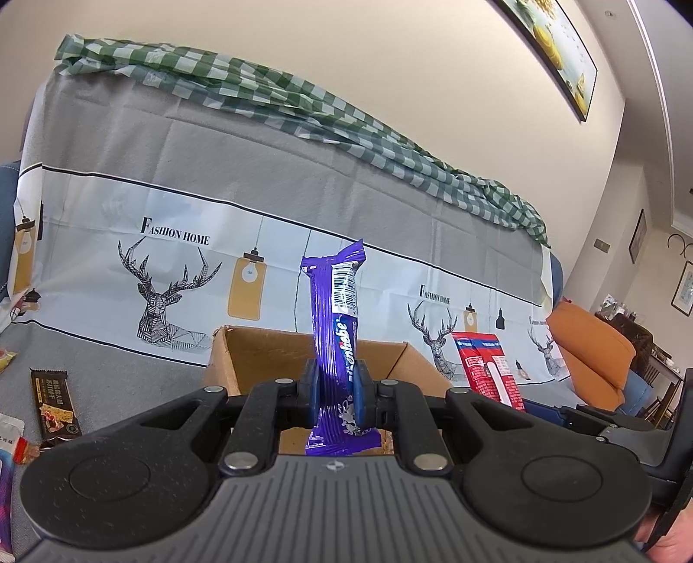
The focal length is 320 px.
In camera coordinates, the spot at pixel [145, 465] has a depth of 0.05 metres.
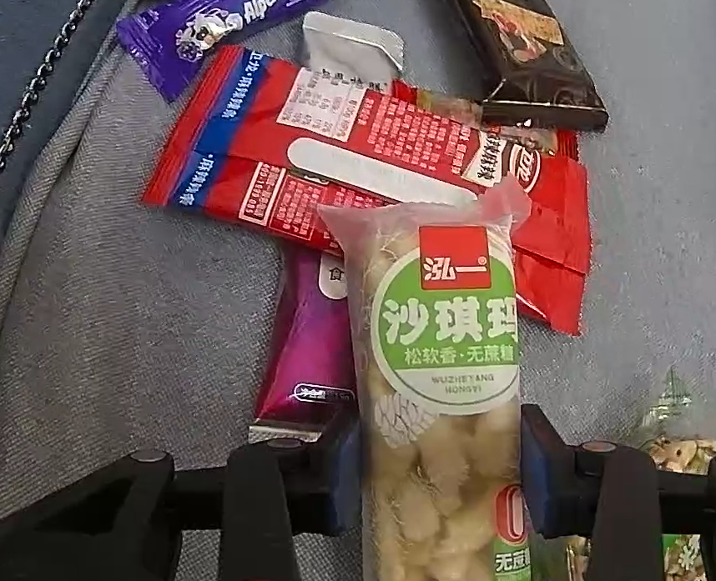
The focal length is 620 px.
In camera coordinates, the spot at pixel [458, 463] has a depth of 0.13 metres.
